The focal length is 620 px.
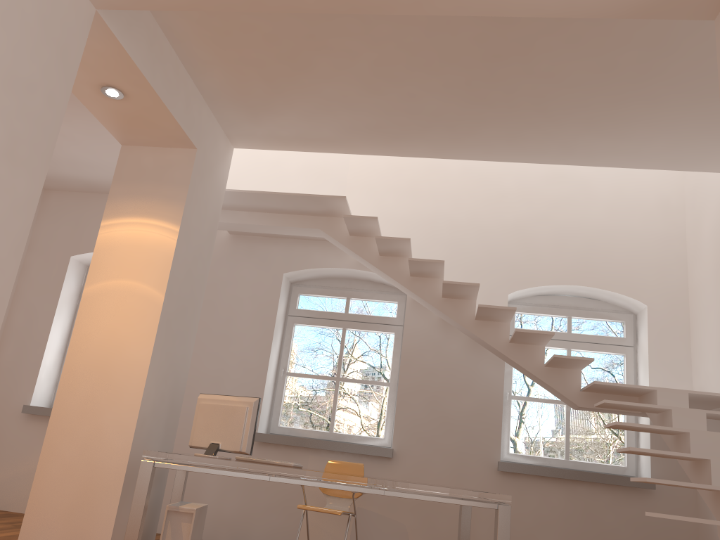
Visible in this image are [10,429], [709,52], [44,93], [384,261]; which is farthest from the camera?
[10,429]

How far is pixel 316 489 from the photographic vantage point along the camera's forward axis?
5.78 meters

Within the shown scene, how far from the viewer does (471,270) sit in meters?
6.27

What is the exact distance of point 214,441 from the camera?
13.7 ft

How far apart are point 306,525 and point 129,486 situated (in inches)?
80.3

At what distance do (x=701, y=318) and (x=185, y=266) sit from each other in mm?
4515

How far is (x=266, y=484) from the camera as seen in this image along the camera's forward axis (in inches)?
230

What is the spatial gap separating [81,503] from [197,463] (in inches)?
39.3

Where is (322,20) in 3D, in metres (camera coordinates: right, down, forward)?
(-0.23, -1.54, 3.85)

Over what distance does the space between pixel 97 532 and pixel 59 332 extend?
3.30 meters

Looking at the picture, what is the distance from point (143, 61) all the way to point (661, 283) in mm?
4965

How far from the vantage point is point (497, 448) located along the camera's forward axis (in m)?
5.71

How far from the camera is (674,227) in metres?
6.17

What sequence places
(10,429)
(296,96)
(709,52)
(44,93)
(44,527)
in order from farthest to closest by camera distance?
(10,429) → (296,96) → (44,527) → (709,52) → (44,93)

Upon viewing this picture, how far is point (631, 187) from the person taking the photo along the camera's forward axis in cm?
636

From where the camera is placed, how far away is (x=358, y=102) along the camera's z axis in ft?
15.3

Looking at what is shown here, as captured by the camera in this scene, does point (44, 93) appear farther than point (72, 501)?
No

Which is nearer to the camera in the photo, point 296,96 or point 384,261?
point 296,96

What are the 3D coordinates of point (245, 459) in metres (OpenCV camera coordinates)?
(-0.82, 1.36, 4.47)

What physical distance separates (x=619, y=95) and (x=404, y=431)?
3.43 metres

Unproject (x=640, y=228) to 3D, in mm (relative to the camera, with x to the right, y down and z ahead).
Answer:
(2789, -409, 6206)

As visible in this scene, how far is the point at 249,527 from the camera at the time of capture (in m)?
5.74

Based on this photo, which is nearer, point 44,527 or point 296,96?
point 44,527
